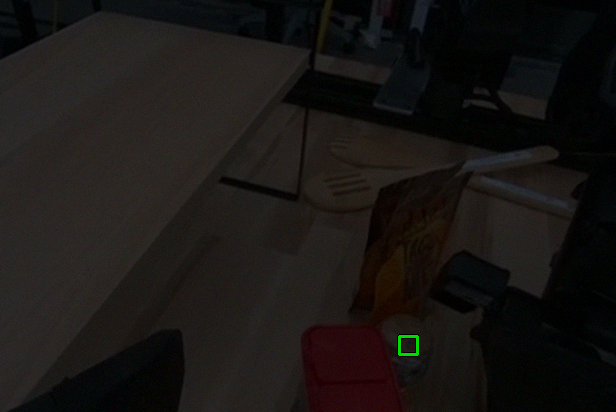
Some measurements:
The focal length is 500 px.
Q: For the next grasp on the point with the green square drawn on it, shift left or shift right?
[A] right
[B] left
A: A
